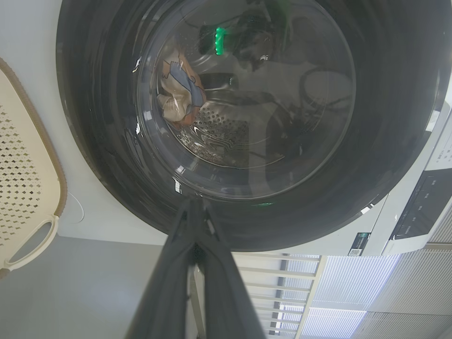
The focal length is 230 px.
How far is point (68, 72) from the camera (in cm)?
28.0
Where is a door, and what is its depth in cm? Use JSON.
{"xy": [394, 141], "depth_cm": 25.1}
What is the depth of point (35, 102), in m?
0.344
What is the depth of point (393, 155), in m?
0.259
